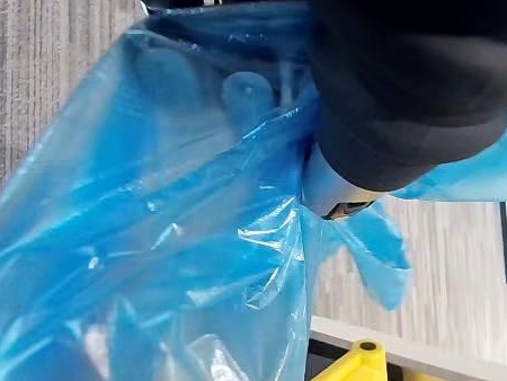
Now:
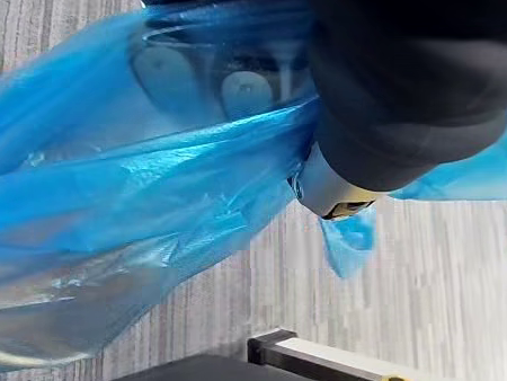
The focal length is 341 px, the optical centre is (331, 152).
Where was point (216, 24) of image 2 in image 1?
moved
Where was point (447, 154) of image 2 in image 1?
on the gripper
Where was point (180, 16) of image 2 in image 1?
moved
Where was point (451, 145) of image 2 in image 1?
on the gripper
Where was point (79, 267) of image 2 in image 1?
out of view
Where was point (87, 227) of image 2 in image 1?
out of view
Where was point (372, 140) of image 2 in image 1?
on the gripper
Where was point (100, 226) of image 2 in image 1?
out of view
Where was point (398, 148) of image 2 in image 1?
on the gripper
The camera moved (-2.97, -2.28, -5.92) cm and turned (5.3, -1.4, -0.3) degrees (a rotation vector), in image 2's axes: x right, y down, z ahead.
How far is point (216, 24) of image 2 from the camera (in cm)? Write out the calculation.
Same point in image 1: it moved, so can't triangulate
Depth by eye ≈ 9.0 cm
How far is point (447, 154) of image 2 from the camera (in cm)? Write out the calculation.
Same point in image 1: it moves with the camera, so can't triangulate
Depth by eye ≈ 8.3 cm
